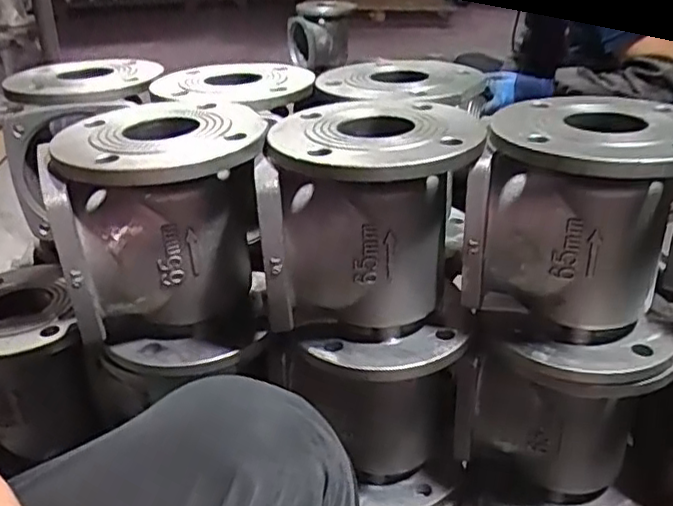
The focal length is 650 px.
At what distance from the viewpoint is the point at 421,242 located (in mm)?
558

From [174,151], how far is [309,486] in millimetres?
312

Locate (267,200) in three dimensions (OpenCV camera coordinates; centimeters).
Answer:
(-5.4, -4.1, 50.8)

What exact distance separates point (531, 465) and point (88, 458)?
19.17 inches

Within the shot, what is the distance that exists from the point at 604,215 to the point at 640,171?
0.184 feet

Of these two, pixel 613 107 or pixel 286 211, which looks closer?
pixel 286 211

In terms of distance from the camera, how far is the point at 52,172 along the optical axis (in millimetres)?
522

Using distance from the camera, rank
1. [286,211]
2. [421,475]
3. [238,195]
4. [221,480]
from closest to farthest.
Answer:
[221,480] → [286,211] → [238,195] → [421,475]

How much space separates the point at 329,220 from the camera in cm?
54.7

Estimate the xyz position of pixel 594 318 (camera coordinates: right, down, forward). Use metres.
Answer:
(0.230, 0.058, 0.577)

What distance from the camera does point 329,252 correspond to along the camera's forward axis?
22.22 inches

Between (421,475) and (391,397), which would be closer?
(391,397)

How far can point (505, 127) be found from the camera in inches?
21.15

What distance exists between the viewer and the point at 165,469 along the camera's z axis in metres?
0.346

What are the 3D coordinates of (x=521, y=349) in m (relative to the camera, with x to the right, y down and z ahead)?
(0.169, 0.088, 0.591)

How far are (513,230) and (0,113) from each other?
2398mm

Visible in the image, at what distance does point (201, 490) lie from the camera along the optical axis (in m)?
0.338

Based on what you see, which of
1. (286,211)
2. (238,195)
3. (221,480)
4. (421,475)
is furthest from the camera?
(421,475)

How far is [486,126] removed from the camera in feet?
1.869

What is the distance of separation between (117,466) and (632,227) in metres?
0.452

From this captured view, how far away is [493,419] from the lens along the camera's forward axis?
0.674m

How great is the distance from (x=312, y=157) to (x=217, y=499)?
10.69 inches

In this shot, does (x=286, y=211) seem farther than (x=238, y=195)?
No
